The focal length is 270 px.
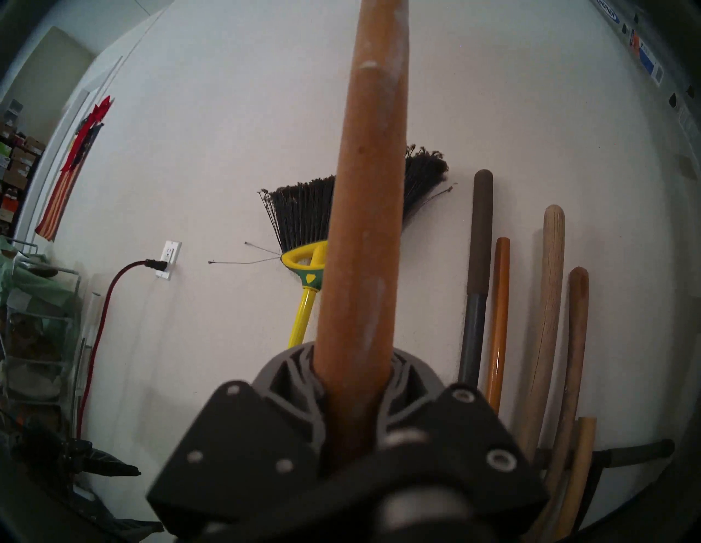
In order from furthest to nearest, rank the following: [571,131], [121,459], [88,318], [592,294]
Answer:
[88,318]
[121,459]
[571,131]
[592,294]

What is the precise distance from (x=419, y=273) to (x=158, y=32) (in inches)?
89.91

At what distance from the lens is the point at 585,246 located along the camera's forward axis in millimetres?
413

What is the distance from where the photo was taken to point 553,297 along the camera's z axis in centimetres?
35.3

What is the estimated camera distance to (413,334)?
1.564 ft

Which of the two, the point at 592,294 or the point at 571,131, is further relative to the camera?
the point at 571,131

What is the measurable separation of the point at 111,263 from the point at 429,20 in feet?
4.200

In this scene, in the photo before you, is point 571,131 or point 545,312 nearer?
point 545,312

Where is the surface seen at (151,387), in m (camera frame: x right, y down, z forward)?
(-0.532, 0.332, 0.643)

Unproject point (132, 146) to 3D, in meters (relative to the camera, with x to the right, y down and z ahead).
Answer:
(-0.900, -0.503, 0.969)

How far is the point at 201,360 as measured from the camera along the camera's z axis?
1.992 feet

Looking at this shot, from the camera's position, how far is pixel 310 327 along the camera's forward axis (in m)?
0.541

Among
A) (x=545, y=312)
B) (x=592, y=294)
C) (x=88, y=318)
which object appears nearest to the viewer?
(x=545, y=312)

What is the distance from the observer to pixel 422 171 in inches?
19.17

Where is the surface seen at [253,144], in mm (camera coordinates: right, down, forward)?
(-260, -342, 719)

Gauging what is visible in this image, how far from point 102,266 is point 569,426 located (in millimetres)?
1348

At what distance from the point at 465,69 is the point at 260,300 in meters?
0.728

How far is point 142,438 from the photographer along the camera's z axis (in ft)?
2.036

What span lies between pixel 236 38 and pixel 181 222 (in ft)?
2.670

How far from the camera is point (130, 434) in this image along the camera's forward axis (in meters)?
0.638

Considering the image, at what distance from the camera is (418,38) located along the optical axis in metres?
0.635

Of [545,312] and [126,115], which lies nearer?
[545,312]

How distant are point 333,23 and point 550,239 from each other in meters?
0.920
